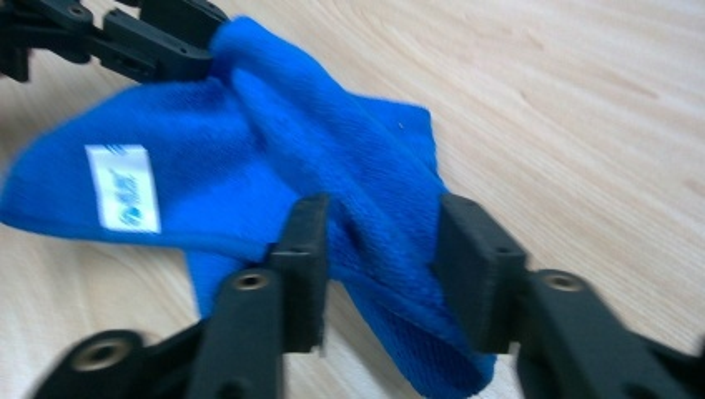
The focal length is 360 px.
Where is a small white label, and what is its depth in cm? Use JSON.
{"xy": [120, 170], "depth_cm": 15.2}
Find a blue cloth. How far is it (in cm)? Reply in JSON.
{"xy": [258, 137], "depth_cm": 16.9}
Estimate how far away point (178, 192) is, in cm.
16.0
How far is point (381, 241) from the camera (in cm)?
11.3
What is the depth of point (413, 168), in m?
0.140
